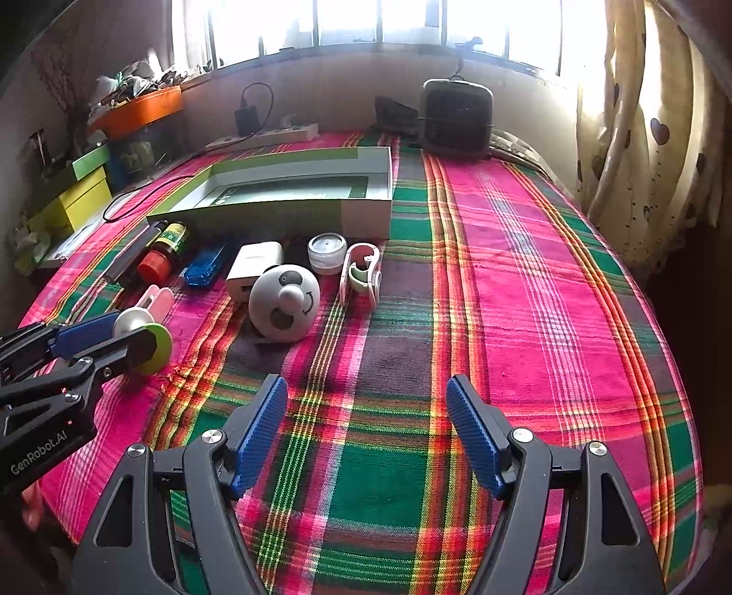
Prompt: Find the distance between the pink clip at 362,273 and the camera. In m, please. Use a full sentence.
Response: The distance between the lens and the pink clip at 362,273 is 0.171 m.

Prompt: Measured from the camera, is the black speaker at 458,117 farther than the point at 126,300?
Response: Yes.

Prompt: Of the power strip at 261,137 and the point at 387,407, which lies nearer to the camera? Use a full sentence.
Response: Comparing how far the power strip at 261,137 and the point at 387,407 are from the camera, the nearer is the point at 387,407.

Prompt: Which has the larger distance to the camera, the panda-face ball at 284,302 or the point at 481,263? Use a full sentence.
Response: Depth comparison of the panda-face ball at 284,302 and the point at 481,263: the farther is the point at 481,263.

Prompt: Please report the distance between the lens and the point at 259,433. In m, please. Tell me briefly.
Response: The point at 259,433 is at a depth of 0.082 m.

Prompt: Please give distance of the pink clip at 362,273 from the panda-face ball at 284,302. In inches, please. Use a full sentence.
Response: The distance from the pink clip at 362,273 to the panda-face ball at 284,302 is 2.0 in.

